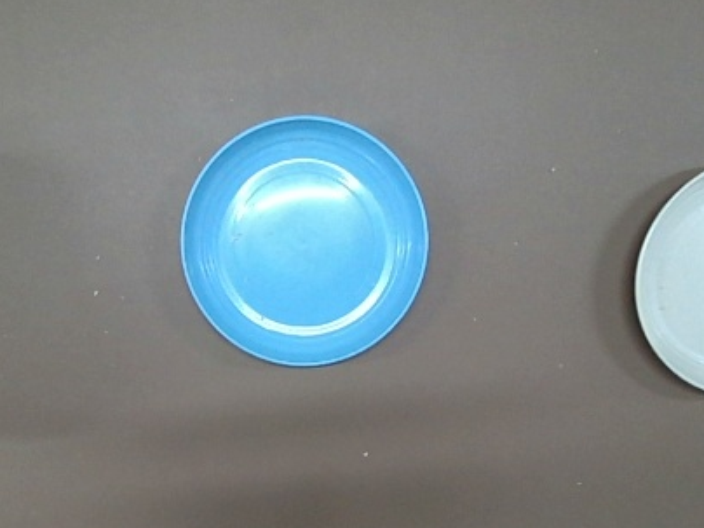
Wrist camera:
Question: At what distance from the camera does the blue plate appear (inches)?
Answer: roughly 21.9 in

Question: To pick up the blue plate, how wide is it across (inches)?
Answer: roughly 7.8 in

